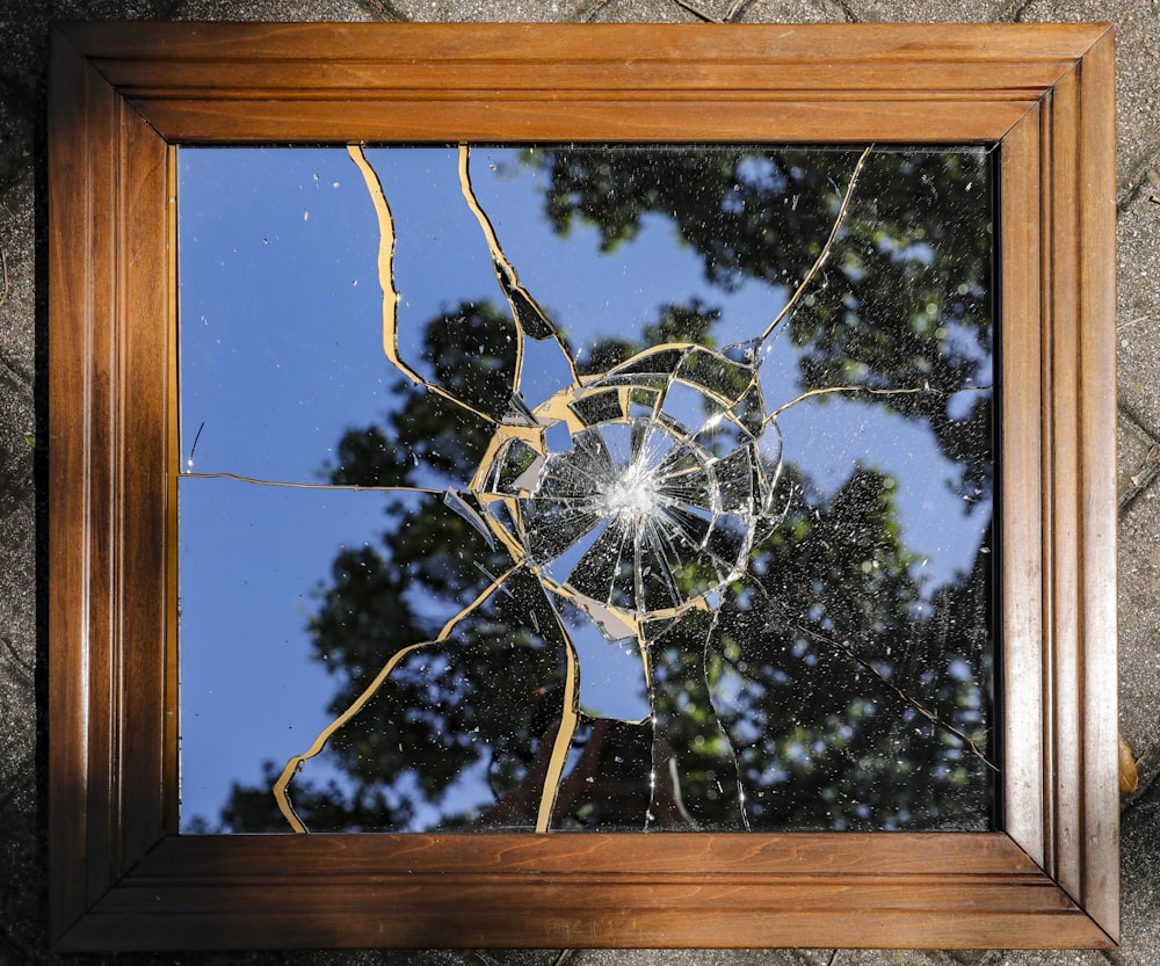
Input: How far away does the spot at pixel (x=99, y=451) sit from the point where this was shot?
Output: 20.8 inches
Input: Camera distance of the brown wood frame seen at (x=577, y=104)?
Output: 20.8 inches
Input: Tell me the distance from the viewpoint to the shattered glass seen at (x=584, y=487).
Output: 21.3 inches
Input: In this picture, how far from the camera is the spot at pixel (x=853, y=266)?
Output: 21.3 inches
